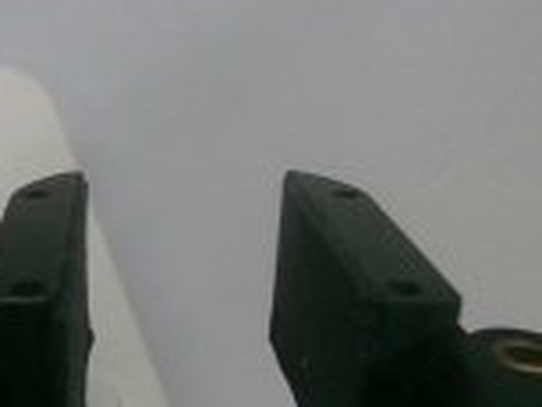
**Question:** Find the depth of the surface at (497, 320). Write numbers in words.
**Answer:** twenty-two centimetres

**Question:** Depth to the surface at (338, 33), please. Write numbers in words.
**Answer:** twenty-five centimetres

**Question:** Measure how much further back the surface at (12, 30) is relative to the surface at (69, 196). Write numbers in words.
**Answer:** thirteen centimetres

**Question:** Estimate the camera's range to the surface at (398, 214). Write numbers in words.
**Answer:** twenty-three centimetres

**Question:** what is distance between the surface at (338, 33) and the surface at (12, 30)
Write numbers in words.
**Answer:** ten centimetres

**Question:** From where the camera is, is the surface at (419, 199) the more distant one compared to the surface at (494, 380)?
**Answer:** yes

